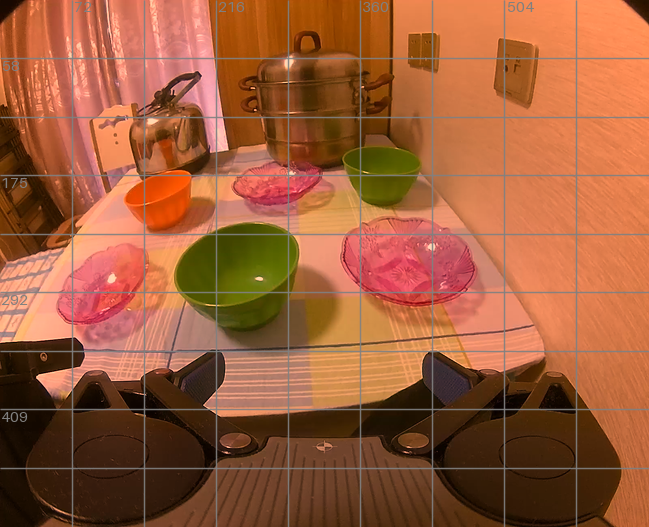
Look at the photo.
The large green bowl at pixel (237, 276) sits 0.403 m from the camera.
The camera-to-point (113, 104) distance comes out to 1.260 m.
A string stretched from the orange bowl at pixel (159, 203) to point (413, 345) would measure 0.483 m.
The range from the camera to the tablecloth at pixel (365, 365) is 0.317 m.
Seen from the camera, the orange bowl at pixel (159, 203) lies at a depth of 0.487 m.
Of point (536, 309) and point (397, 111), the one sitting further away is point (397, 111).
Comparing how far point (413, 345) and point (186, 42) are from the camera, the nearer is point (413, 345).
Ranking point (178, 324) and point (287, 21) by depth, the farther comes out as point (287, 21).
